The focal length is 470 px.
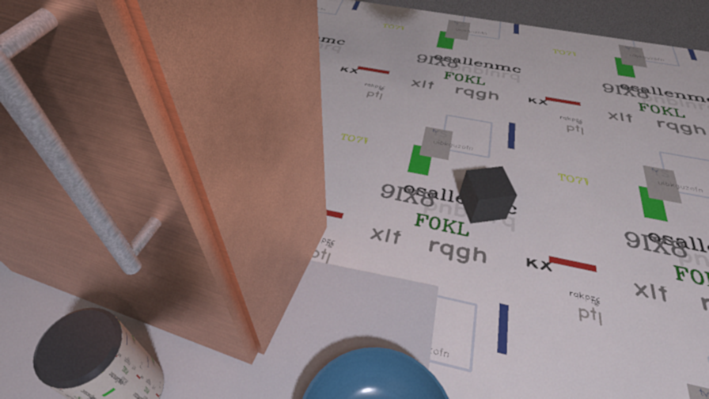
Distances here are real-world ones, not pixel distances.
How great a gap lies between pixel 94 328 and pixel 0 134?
171mm

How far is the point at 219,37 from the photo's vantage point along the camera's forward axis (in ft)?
0.814

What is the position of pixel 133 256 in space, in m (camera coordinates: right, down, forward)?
(-0.133, 0.034, 0.279)

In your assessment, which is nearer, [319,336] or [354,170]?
[319,336]

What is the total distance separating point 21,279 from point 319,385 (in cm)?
37.4

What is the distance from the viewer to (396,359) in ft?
1.490

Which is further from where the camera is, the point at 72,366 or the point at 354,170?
the point at 354,170

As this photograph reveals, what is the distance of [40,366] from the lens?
356 millimetres

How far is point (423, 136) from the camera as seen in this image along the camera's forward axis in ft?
2.306

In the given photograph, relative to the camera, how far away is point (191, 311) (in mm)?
416

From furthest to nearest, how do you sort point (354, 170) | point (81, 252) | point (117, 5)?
point (354, 170)
point (81, 252)
point (117, 5)

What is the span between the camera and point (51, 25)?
188 millimetres

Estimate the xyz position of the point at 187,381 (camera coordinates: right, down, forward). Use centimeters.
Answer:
(-16.9, 18.4, 46.9)

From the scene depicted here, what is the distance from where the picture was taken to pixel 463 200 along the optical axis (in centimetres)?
61.8

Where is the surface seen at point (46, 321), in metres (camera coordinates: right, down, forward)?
(-0.335, 0.133, 0.506)

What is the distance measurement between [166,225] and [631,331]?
1.625ft

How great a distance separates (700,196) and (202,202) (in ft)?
2.196

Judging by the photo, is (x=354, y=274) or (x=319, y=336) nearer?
(x=319, y=336)

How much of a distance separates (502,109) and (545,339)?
1.252ft

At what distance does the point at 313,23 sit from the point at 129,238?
8.43 inches

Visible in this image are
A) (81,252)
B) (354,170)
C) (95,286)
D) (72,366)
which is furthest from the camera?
(354,170)

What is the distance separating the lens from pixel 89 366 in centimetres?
35.7

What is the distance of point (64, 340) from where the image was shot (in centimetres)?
36.9
